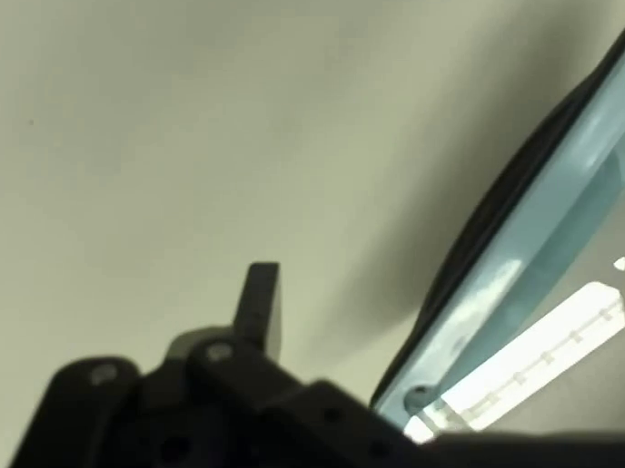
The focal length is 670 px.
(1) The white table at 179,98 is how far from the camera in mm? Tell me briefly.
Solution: I'd estimate 216 millimetres.
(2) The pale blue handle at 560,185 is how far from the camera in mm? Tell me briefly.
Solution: I'd estimate 138 millimetres.
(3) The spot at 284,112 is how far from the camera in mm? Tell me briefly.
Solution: I'd estimate 211 millimetres.
